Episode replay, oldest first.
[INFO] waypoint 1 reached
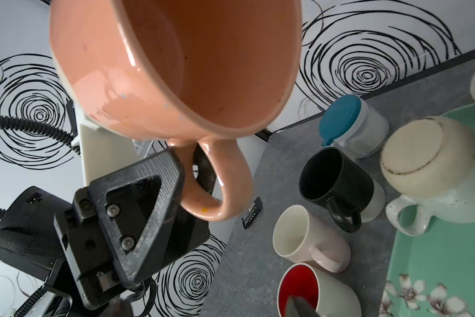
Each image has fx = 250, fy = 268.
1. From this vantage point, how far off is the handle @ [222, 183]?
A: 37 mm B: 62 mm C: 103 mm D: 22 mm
C
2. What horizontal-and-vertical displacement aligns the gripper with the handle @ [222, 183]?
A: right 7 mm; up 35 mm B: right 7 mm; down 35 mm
A
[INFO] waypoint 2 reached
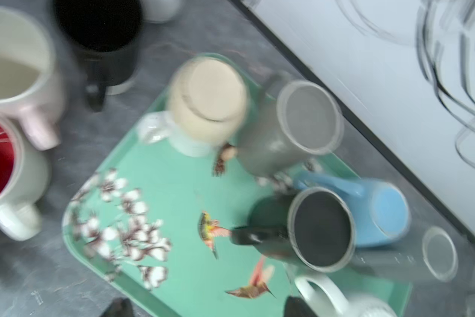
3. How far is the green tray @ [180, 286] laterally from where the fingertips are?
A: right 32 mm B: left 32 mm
B
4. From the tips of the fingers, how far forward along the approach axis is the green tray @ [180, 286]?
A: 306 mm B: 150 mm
B
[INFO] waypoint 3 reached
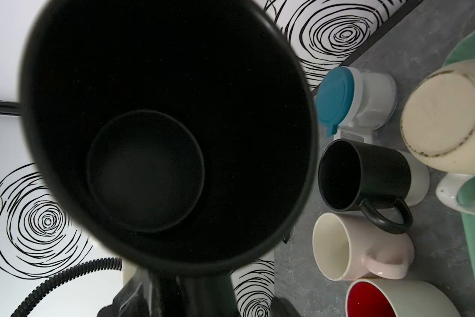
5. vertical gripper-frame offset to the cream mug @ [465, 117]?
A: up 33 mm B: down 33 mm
A
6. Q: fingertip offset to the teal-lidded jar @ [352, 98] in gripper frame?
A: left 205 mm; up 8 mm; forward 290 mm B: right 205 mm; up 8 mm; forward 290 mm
B
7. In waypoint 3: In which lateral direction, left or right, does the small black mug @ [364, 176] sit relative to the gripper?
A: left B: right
B
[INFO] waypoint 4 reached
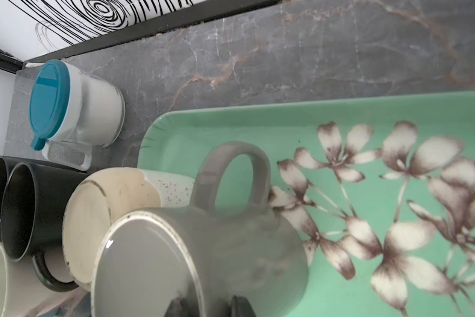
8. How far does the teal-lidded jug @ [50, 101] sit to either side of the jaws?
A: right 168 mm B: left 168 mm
B
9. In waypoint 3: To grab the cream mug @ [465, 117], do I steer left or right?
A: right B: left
A
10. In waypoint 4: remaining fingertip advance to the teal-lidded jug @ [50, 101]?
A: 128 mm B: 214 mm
B
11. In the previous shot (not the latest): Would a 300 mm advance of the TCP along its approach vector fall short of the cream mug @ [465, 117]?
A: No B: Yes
A
